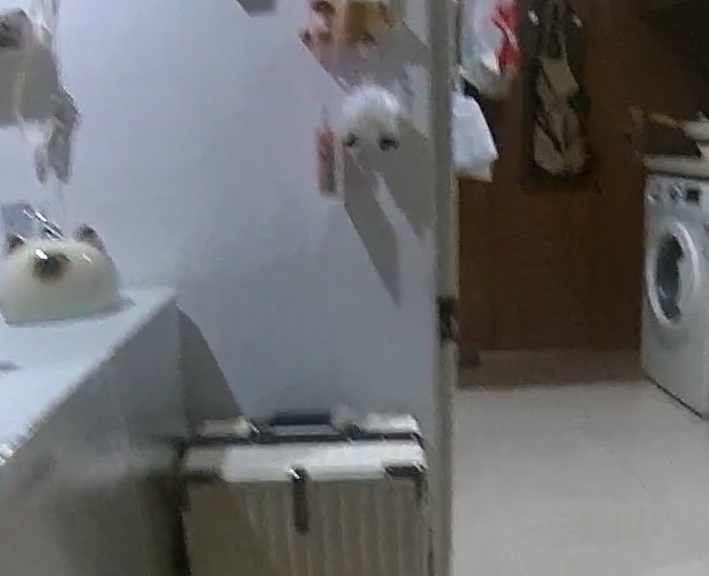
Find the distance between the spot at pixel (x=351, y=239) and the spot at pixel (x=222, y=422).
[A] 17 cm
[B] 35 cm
B
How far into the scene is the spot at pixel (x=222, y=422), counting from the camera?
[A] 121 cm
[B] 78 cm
A
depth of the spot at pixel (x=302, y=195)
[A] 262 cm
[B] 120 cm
B
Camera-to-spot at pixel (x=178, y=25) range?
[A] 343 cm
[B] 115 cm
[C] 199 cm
B
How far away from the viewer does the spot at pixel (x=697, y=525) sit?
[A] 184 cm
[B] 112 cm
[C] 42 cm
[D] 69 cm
A
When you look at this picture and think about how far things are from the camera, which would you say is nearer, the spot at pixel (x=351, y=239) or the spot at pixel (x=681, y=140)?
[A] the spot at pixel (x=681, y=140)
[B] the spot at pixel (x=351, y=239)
B
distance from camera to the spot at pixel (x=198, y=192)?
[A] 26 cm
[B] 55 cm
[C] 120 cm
C
